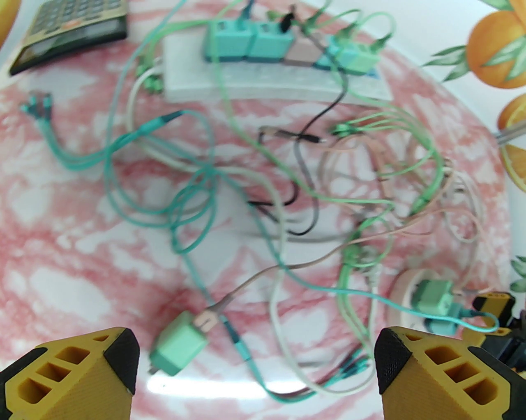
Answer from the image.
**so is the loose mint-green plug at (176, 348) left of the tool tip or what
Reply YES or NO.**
YES

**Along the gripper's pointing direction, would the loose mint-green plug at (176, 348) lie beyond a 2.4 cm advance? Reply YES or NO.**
YES

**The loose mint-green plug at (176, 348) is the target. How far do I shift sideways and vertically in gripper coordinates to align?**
left by 5.0 cm, down by 8.9 cm

